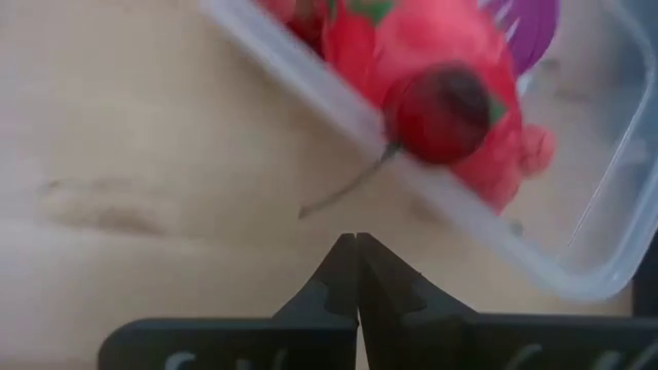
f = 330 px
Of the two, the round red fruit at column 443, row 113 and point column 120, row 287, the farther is point column 120, row 287.
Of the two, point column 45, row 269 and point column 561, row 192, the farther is point column 561, row 192.
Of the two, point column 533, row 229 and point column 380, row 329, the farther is point column 533, row 229.
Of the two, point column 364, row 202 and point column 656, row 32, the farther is point column 656, row 32.
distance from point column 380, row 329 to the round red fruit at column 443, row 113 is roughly 4.8 cm
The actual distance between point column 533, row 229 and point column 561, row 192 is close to 2.6 cm.
